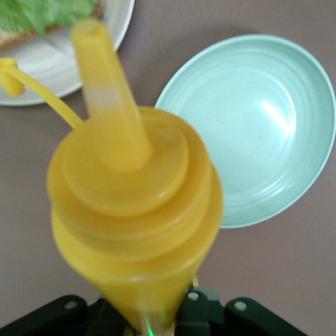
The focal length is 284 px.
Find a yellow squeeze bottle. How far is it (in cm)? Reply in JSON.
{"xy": [131, 215], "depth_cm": 5.9}
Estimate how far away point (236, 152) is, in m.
0.307
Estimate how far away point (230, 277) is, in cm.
39.9
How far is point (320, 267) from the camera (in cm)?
43.0
